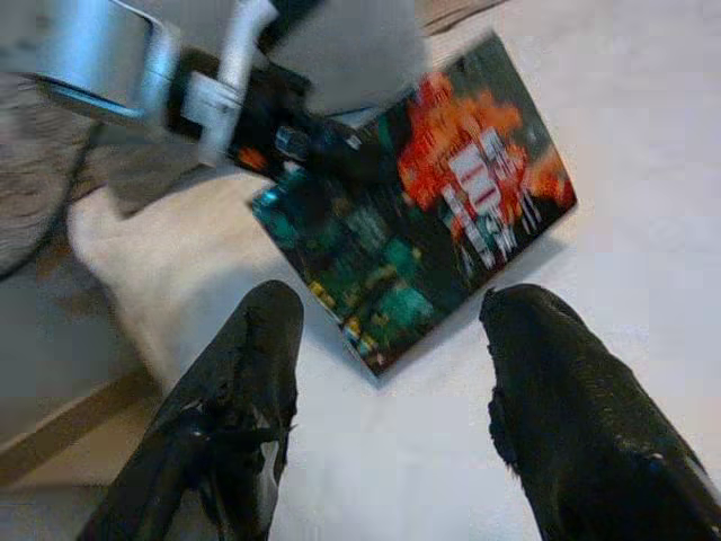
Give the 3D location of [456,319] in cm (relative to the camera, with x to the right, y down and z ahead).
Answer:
(7.4, 3.9, 34.5)

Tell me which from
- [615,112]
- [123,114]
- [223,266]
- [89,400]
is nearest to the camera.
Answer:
[123,114]

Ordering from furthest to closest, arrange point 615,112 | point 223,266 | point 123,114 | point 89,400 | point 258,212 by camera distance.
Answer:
point 89,400 → point 615,112 → point 223,266 → point 258,212 → point 123,114

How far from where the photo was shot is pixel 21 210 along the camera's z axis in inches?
19.16

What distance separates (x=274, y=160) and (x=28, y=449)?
3.217 feet

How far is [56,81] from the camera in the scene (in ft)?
0.696

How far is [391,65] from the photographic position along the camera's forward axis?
523mm

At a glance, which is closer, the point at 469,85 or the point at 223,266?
the point at 469,85

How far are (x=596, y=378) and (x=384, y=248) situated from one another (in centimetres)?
24.1

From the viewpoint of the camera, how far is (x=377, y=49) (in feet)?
1.642

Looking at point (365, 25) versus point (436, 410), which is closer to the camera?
point (436, 410)

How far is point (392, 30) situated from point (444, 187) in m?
0.283

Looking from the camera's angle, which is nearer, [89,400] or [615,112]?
[615,112]

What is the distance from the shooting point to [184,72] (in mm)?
239

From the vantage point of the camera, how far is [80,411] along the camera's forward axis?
0.942m

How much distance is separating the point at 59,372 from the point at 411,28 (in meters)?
0.857

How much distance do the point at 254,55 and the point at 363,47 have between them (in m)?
0.276

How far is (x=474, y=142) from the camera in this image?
0.309 meters

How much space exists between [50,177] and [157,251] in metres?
0.162

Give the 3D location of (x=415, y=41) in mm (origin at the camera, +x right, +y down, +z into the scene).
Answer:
(66, -260, 528)

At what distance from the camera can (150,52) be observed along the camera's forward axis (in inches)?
8.96

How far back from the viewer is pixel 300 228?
11.36 inches

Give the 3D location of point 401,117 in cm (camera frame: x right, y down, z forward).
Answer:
(2.8, -9.5, 29.1)
